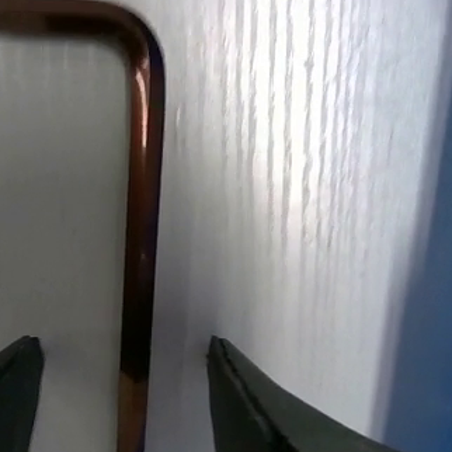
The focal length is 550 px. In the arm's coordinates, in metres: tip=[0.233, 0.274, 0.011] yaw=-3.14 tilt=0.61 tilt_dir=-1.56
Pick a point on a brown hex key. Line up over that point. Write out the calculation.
Brown hex key: pixel (20, 14)
Going straight down, the gripper lands at: (123, 351)
Gap right in the picture ~ -0.023 m
Gap up in the picture ~ 0.083 m
Picture right, in the arm's axes = (cos(yaw), sin(yaw)) = (cos(-3.14), sin(-3.14)) = (-1.000, -0.002)
Picture up, in the arm's axes = (-sin(yaw), cos(yaw)) = (0.002, -1.000)
Move = gap right * picture right + gap up * picture up = -0.023 * (-1.000, -0.002) + 0.083 * (0.002, -1.000) = (0.023, -0.083) m
Target = tip + move = (0.233, 0.274) + (0.023, -0.083) = (0.256, 0.191) m
Length of the move = sqrt(0.023**2 + (-0.083)**2) = 0.086 m
Lined up to begin with (within 0.02 m)? 0.086 >= 0.02, so no
